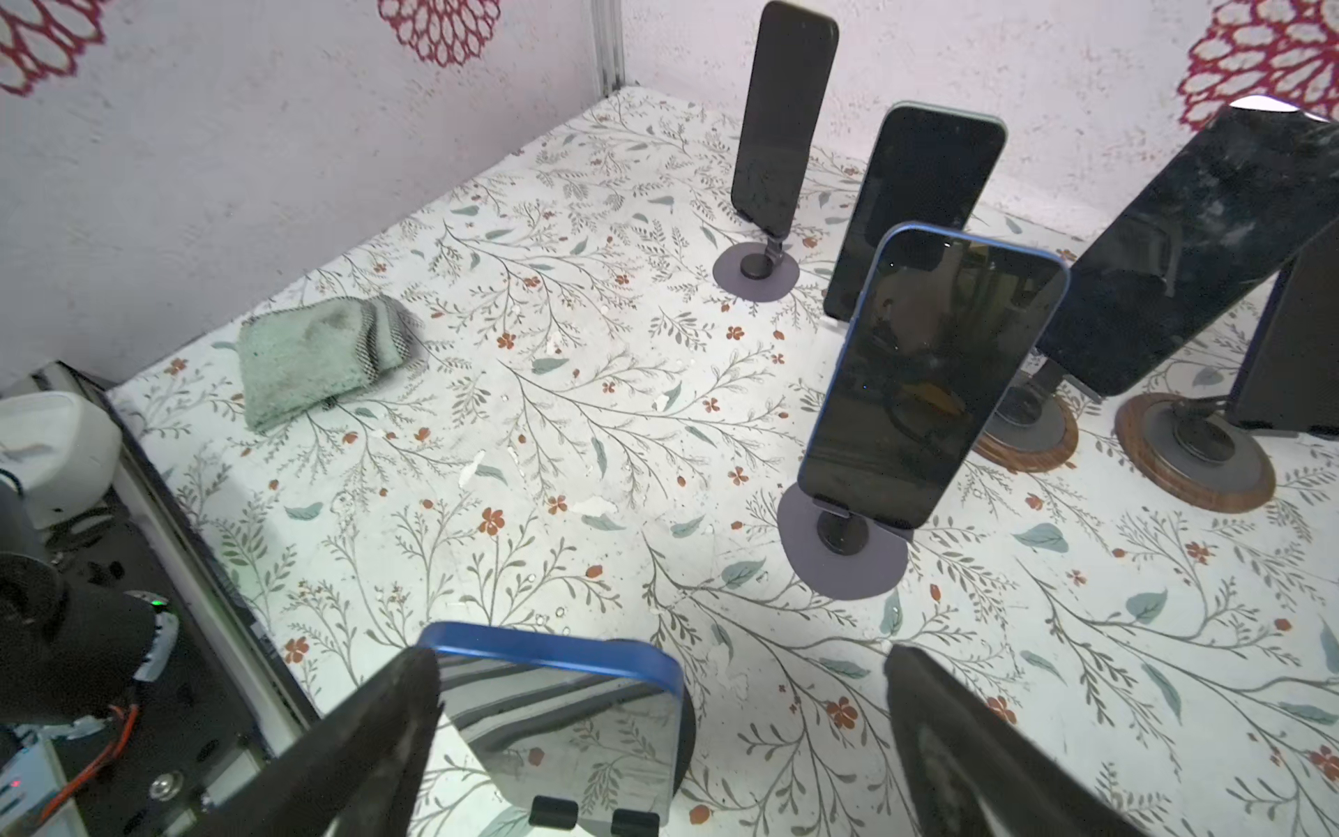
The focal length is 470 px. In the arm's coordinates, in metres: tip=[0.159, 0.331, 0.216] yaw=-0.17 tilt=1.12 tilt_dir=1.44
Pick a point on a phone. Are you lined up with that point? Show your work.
Phone: pixel (557, 724)
Spot straight below the gripper: (667, 692)
Gap right in the picture ≈ -0.035 m
Gap up in the picture ≈ -0.003 m
Picture right, in the arm's axes = (cos(yaw), sin(yaw)) = (cos(-0.17), sin(-0.17)) = (0.986, -0.169)
Picture up, in the arm's axes = (-sin(yaw), cos(yaw)) = (0.169, 0.986)
Move = gap right × picture right + gap up × picture up = -0.035 × (0.986, -0.169) + (-0.003) × (0.169, 0.986) = (-0.035, 0.003) m
New position = tip + move = (0.159, 0.331) + (-0.035, 0.003) = (0.124, 0.334) m
Length of the move = √((-0.035)² + 0.003²) = 0.035 m
Lined up (within 0.02 m)? 0.035 ≥ 0.02, so no
